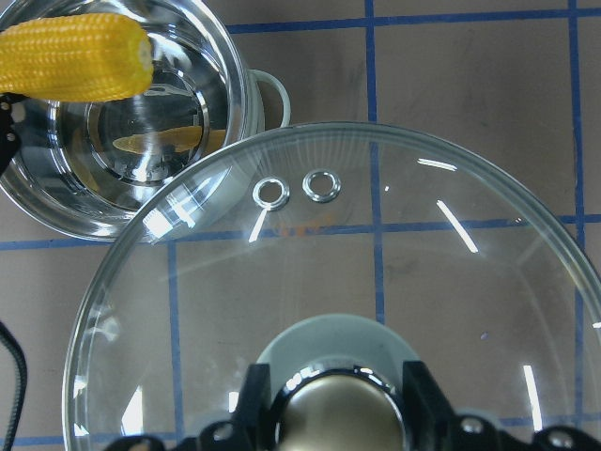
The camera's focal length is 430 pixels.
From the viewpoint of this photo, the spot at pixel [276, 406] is 13.4 centimetres away.
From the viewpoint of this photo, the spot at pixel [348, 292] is 50.0 centimetres away.
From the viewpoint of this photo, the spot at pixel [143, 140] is 45.0 centimetres away.
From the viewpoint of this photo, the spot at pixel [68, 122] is 44.3 centimetres away.
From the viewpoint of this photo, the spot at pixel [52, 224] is 37.7 centimetres away.
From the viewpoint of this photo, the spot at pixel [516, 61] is 49.8 centimetres away.
